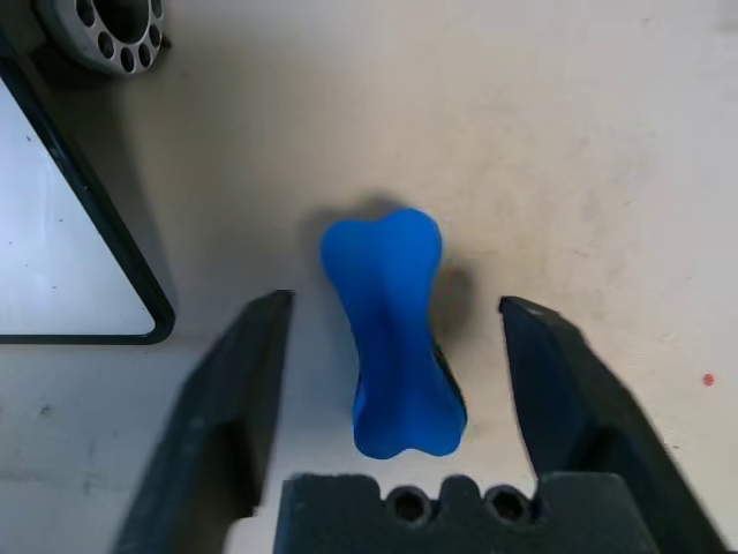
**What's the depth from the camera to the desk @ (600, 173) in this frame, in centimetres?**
13.4 cm

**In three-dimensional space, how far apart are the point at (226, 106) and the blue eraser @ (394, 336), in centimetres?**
9.1 cm

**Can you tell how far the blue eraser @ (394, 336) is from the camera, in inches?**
4.7 in

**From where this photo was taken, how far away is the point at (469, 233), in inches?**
5.5 in

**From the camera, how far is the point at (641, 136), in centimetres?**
13.2 cm

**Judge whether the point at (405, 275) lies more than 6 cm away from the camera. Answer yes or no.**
yes

